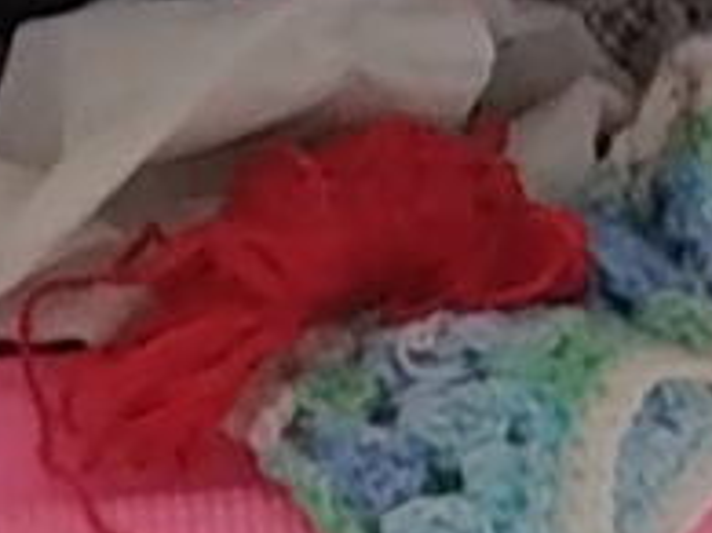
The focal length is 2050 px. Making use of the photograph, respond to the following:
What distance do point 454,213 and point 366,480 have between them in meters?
0.05

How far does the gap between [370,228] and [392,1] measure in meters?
0.04

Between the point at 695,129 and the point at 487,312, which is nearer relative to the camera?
the point at 487,312

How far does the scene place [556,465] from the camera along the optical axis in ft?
0.98

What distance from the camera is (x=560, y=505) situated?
0.982ft

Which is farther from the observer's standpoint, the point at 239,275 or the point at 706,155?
the point at 706,155

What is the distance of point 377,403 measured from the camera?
1.022 feet

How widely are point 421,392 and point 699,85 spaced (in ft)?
0.28

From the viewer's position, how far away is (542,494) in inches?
11.79

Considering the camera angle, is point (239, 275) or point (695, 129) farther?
point (695, 129)

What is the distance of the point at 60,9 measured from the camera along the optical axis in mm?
323

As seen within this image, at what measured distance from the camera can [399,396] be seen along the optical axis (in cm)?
31.1

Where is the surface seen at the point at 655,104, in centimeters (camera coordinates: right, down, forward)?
(5.2, -2.8, 36.0)

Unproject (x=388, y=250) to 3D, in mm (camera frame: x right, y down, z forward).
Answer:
(5, -3, 331)

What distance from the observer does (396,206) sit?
33.2cm

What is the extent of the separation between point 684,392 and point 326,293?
0.191ft

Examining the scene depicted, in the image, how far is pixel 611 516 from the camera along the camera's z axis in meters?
0.30

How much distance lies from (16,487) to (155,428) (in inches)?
1.03

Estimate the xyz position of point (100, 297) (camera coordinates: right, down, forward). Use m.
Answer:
(-0.041, 0.005, 0.326)

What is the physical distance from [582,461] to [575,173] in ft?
0.26

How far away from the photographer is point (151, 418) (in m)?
0.31
